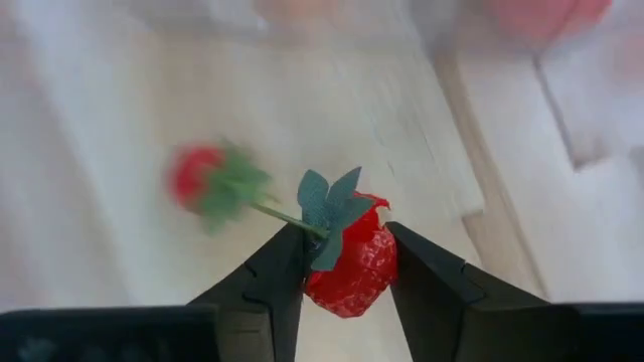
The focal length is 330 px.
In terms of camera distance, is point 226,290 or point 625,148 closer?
point 226,290

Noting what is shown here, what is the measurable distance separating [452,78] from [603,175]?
3.29 inches

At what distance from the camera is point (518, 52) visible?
0.15m

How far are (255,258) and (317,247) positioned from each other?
0.02m

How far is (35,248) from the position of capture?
6.45 inches

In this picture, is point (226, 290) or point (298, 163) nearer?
point (226, 290)

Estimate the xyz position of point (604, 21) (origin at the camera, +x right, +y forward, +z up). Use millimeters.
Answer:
(130, 150, 73)

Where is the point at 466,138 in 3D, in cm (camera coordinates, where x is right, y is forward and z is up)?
(6.8, 15.4, 2.0)

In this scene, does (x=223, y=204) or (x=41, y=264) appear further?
(x=41, y=264)

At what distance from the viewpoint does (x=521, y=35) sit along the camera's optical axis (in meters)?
0.15

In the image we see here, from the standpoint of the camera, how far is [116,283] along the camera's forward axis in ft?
0.53

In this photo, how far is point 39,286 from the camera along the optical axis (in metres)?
0.16

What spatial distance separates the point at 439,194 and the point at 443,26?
0.08 metres

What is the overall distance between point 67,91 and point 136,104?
0.04 metres

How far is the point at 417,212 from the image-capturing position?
6.12 inches

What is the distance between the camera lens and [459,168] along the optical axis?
154 mm

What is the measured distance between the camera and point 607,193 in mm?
151
